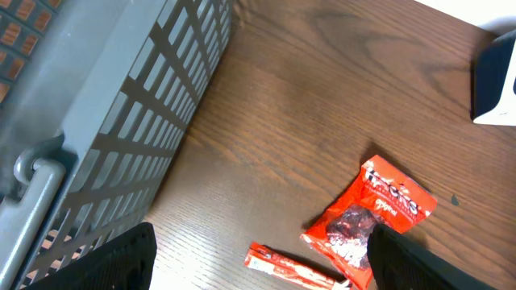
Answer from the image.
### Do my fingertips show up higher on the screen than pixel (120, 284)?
Yes

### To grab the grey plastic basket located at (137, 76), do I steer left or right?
left

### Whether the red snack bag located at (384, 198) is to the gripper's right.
Yes

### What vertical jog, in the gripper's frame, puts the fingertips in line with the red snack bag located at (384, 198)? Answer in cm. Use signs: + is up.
-14.5

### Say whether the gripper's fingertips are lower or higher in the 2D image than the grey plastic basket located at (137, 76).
Lower

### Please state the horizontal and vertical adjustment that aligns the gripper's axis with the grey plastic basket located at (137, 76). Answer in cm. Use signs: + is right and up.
(-7.3, 4.0)

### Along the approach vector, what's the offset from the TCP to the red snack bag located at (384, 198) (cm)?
21.1

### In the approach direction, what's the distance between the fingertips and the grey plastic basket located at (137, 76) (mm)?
88

